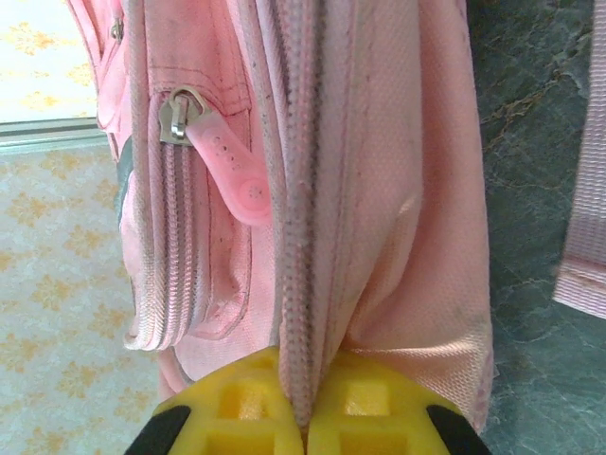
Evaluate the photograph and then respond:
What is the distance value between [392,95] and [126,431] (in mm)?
698

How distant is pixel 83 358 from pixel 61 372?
3.3 centimetres

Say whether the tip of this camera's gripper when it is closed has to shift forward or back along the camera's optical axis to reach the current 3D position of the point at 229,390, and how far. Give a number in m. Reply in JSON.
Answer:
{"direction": "back", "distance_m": 0.023}

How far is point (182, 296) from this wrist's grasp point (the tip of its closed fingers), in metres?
0.068

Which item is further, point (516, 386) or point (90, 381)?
point (90, 381)

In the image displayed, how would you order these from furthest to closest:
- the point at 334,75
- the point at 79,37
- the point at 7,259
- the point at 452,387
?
the point at 7,259
the point at 79,37
the point at 452,387
the point at 334,75

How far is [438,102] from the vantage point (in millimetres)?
89

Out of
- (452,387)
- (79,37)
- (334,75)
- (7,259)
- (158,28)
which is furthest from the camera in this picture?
(7,259)

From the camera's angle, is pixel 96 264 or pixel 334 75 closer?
pixel 334 75

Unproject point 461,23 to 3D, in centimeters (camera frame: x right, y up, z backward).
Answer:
(3.8, 4.9, -8.9)

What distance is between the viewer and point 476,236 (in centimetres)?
9.1

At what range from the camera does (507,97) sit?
12.0cm

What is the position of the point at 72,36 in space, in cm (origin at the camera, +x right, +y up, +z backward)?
(-29.4, 23.5, -45.9)

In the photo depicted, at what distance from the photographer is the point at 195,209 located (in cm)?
13.7

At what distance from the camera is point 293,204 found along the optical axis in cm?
6.7

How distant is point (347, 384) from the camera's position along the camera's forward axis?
7.1 centimetres

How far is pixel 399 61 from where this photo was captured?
70 mm

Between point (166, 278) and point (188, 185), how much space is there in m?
0.035

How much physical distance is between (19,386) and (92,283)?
169 mm

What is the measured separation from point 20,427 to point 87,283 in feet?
0.704

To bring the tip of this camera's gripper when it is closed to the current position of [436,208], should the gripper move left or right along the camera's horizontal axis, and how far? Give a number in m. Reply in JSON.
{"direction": "right", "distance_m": 0.032}

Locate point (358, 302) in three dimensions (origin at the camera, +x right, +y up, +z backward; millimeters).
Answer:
(12, -18, -84)

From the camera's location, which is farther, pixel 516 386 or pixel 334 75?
pixel 516 386

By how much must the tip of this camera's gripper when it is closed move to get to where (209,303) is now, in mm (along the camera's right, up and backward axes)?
(-40, 3, -58)

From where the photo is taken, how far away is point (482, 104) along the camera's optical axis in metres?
0.128

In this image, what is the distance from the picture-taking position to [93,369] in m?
0.585
